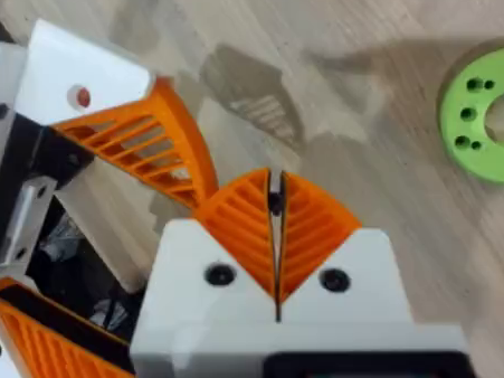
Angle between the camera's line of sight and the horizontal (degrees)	64°
